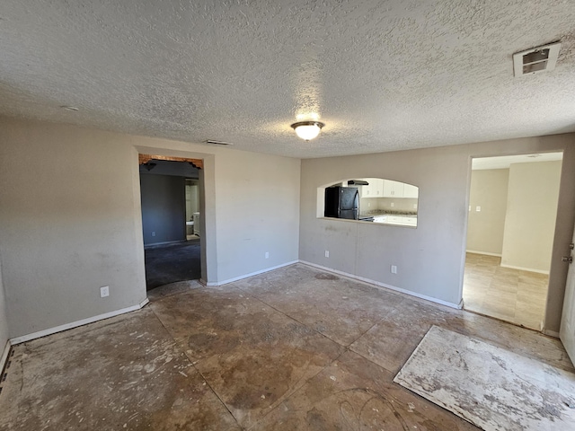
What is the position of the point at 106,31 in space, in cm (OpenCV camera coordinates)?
(-76, -77, 98)

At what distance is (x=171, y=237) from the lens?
7219 mm

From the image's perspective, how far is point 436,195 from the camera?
329 centimetres

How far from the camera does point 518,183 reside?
15.5 feet

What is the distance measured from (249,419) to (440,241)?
3.12 meters

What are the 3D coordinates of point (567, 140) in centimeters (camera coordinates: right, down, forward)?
(290, -78, 243)

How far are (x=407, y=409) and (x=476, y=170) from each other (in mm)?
6251

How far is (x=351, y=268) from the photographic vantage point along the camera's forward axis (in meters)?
4.30

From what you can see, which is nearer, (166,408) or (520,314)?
(166,408)

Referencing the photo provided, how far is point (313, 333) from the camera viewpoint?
2588 millimetres

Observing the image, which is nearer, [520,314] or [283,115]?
[283,115]

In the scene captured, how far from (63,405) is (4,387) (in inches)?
24.1

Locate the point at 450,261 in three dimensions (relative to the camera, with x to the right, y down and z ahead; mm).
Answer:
(2234, 634, 3209)

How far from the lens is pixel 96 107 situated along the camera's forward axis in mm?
1894

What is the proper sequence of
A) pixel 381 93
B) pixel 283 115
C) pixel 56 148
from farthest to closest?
pixel 56 148 > pixel 283 115 > pixel 381 93

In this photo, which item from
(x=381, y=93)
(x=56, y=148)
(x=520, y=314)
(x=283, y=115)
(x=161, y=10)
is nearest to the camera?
(x=161, y=10)

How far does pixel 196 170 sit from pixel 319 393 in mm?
6582

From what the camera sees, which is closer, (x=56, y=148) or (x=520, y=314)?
(x=56, y=148)

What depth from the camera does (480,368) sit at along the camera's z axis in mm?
2080

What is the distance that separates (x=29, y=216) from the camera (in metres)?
2.35

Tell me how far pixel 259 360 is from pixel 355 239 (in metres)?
2.71

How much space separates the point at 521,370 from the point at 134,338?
145 inches

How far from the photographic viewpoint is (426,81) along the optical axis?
4.55 feet
